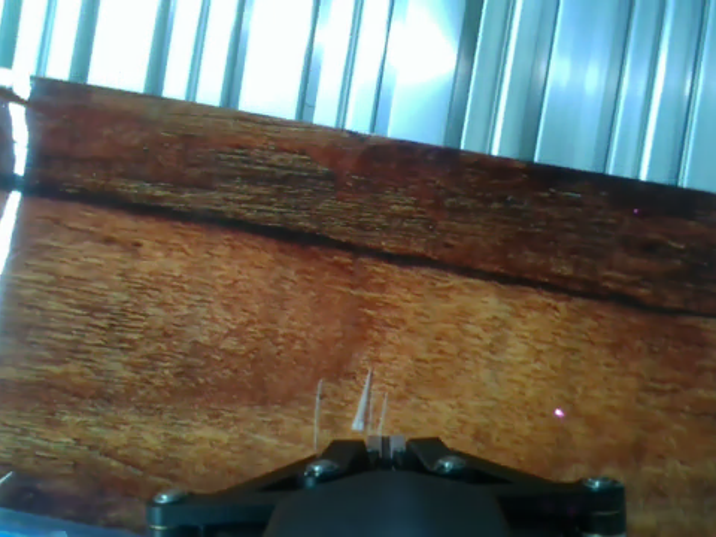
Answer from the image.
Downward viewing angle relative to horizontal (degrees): 88
